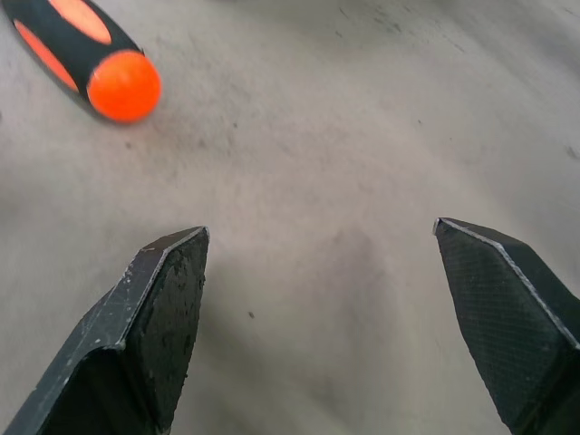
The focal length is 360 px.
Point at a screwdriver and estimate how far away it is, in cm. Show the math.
Position in the image: (85, 49)
Opposite edges: (56, 75), (111, 19)
Span in the image = √((111 - 56)² + (75 - 19)²) = 78 px
Actual span ≈ 2.5 cm
Distance from the camera = focal length · actual span / span in the image = 360 · 2.5 / 78 = 11.5 cm
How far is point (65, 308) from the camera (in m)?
0.090
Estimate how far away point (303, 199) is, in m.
0.130
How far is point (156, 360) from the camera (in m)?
0.064
